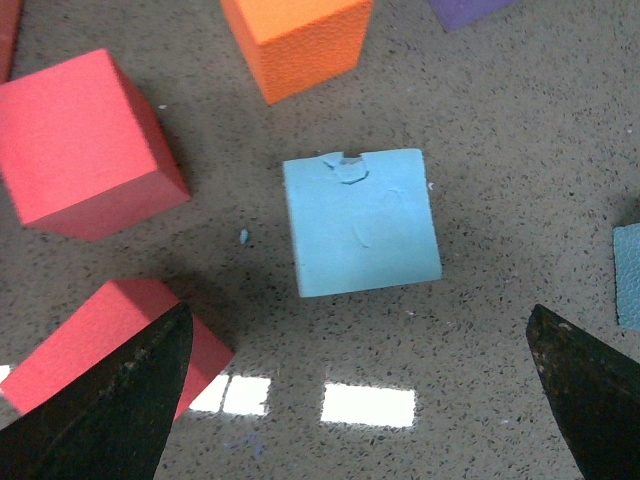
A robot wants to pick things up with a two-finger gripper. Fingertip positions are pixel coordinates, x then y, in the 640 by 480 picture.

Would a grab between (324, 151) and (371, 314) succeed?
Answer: Yes

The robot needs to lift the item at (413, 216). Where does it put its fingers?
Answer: [[264, 256], [433, 219]]

